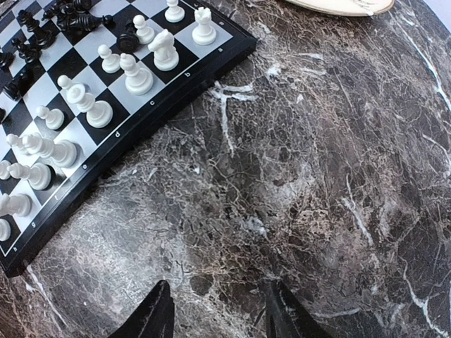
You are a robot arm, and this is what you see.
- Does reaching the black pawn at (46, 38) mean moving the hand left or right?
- Left
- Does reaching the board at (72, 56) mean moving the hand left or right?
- Left
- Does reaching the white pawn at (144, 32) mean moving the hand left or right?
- Left
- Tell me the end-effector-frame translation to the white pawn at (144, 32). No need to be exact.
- Left 6 cm, up 11 cm and forward 12 cm
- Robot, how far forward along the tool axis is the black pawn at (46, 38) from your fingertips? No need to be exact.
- 13 cm
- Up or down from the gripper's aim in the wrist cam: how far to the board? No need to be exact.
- Up 10 cm
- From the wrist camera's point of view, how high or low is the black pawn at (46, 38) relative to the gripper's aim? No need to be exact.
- Up 13 cm
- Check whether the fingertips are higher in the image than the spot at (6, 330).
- Yes
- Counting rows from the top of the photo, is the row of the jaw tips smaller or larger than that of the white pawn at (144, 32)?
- Larger
